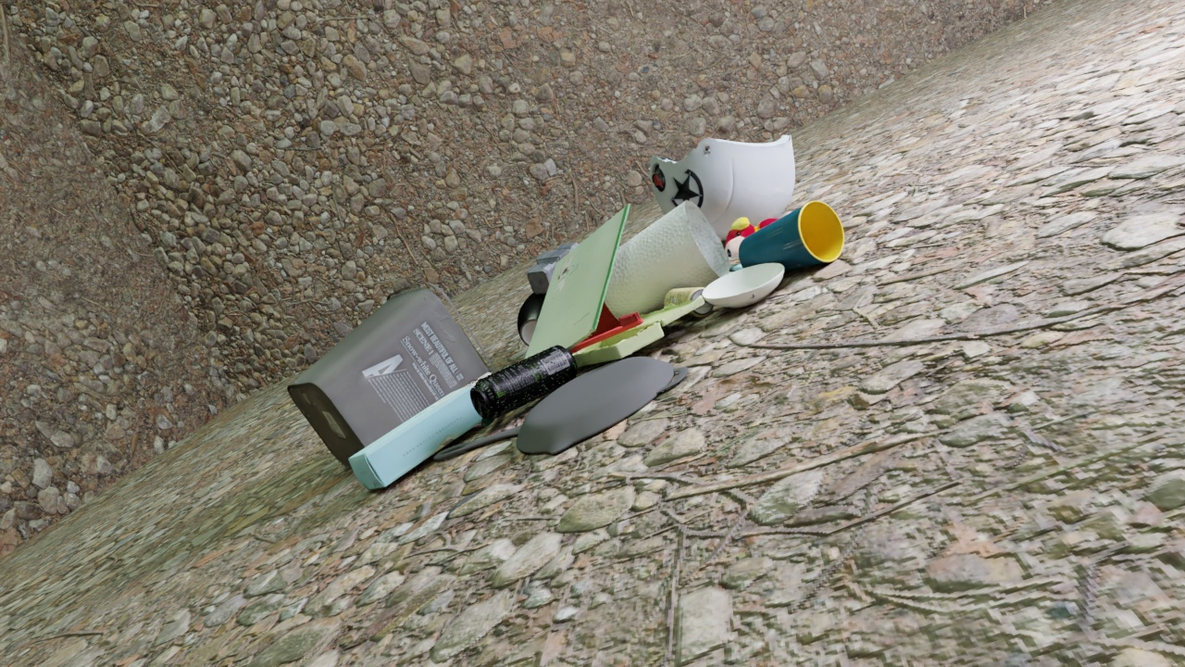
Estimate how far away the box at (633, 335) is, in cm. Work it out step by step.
Opposite edges: (575, 360), (705, 306)
Real size ≈ 18.0 cm
Apparent size = √((705 − 575)² + (360 − 306)²) = 141 px
Focal length ≈ 850 px
Distance from the camera = focal length × real size / apparent size = 850 × 18.0 / 141 = 108.5 cm
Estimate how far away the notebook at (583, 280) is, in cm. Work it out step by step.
Opposite edges: (629, 206), (526, 355)
Real size ≈ 25.7 cm
Apparent size = √((629 − 526)² + (355 − 206)²) = 181 px
Distance from the camera = focal length × real size / apparent size = 850 × 25.7 / 181 = 120.7 cm
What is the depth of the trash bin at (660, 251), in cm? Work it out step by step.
Opposite edges: (605, 303), (716, 235)
Real size ≈ 18.6 cm
Apparent size = √((716 − 605)² + (303 − 235)²) = 130 px
Distance from the camera = focal length × real size / apparent size = 850 × 18.6 / 130 = 121.6 cm
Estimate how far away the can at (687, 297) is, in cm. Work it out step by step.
Opposite edges: (663, 306), (712, 306)
Real size ≈ 6.4 cm
Apparent size = 712 − 663 = 49 px
Distance from the camera = focal length × real size / apparent size = 850 × 6.4 / 49 = 111.0 cm
